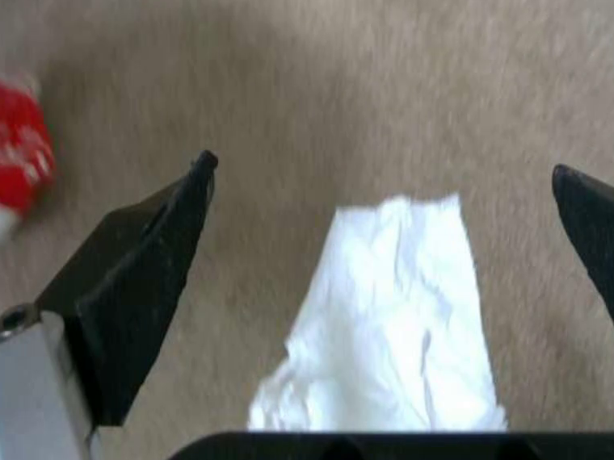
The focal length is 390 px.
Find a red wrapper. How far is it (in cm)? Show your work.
Position in the image: (2, 153)
Edge pixels: (10, 80), (10, 233)
Size in the image = 233 - 80 = 153 px
Physical size ≈ 8.4 cm
Depth = focal length · physical size / size in the image = 390 · 8.4 / 153 = 21.4 cm
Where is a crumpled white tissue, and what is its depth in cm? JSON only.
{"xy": [386, 328], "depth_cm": 17.9}
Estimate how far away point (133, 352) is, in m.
0.081
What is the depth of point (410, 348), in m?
0.176
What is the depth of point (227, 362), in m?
0.178
